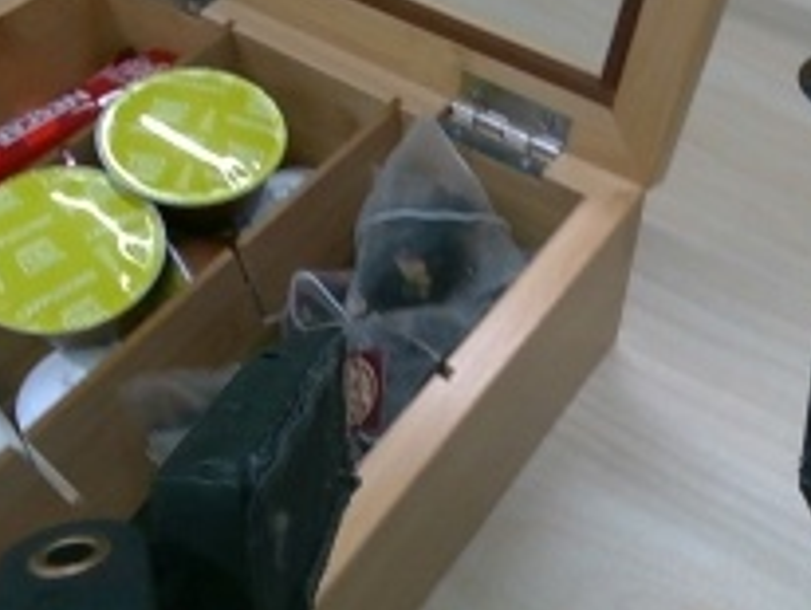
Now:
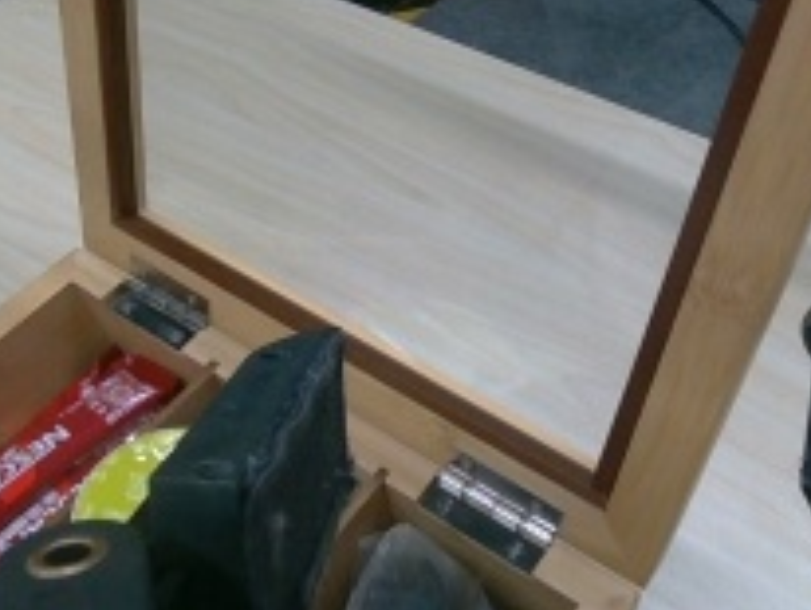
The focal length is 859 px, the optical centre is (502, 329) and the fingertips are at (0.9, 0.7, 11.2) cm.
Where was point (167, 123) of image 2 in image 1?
out of view
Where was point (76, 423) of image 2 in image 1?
[97, 88]
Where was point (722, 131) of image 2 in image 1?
out of view
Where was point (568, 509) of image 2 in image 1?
[576, 115]
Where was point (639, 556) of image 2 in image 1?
[643, 152]
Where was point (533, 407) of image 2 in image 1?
[540, 27]
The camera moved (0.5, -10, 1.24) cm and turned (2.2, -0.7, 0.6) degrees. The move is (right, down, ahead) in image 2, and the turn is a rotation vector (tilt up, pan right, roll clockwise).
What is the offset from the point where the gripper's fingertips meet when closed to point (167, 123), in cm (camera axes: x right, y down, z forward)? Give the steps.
In image 1: out of view, so can't triangulate
Estimated depth: about 26.8 cm
Right of the camera = (x - centre x) * depth / focal length = (167 - 502) * 26.8 / 859 = -10.5 cm
Down from the camera = (y - centre y) * depth / focal length = (123 - 329) * 26.8 / 859 = -6.4 cm
Offset = (right, down, depth) - fingertips = (-10.5, -6.4, 26.8) - (0.9, 0.7, 11.2) = (-11.4, -7.1, 15.6) cm
Between the fingers? no
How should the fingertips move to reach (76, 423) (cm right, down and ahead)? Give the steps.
In image 1: (97, 88)
Lens distortion: small
Corrected for the turn = (97, 88) rotated by (-2.2, 0.7, -0.6) degrees = (111, 129)
Shift in y = 129 - 423 = -294 px
Pixels from centre = 129 - 329 = -200 px
Depth = (focal length * move down - pixels from centre * move ahead) / shift = (859 * (-10) - (-200) * 1.24) / (-294) = (-8590 - (-248)) / (-294) = -8342 / (-294) = 28.4 cm
Right of the camera = (x - centre x) * depth / focal length = (76 - 502) * 28.4 / 859 = -14.1 cm
Down from the camera = (y - centre y) * depth / focal length = (423 - 329) * 28.4 / 859 = 3.1 cm
Offset = (right, down, depth) - fingertips = (-14.1, 3.1, 28.4) - (0.9, 0.7, 11.2) = (-15.0, 2.4, 17.2) cm
Between the fingers? no
